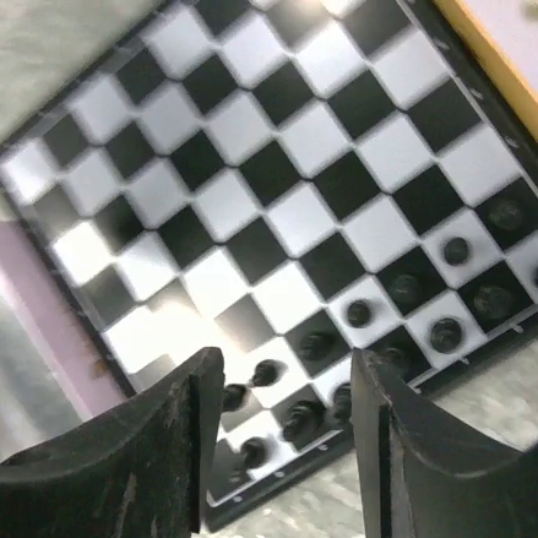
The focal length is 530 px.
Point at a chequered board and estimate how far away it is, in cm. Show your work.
Position in the image: (256, 166)
Opposite edges: (93, 328), (488, 85)
Span in pixels = √((488 - 93)² + (328 - 85)²) = 464 px
Real span ≈ 26.9 cm
Depth = focal length · real span / span in pixels = 530 · 26.9 / 464 = 30.7 cm
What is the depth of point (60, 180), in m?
0.331
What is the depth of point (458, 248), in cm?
28.2
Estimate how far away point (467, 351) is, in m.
0.288
